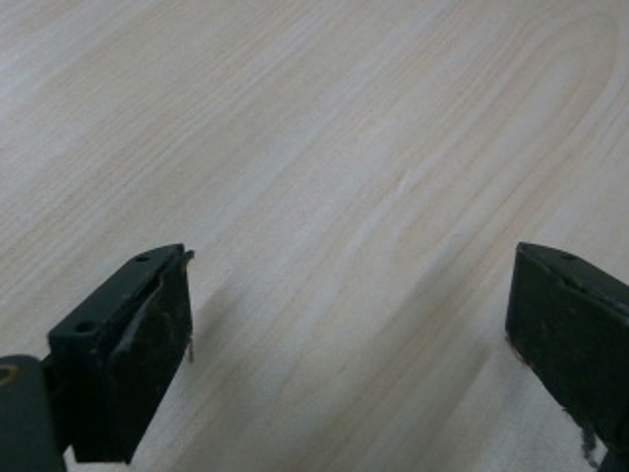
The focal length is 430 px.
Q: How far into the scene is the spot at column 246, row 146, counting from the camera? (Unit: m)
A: About 0.133 m
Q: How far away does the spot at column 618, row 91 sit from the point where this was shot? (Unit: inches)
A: About 5.6 in
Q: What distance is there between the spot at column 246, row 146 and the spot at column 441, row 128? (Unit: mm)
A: About 62 mm
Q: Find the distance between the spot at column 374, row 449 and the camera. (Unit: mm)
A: About 104 mm
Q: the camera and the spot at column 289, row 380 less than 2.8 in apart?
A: No
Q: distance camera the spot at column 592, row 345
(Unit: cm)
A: About 6.4 cm
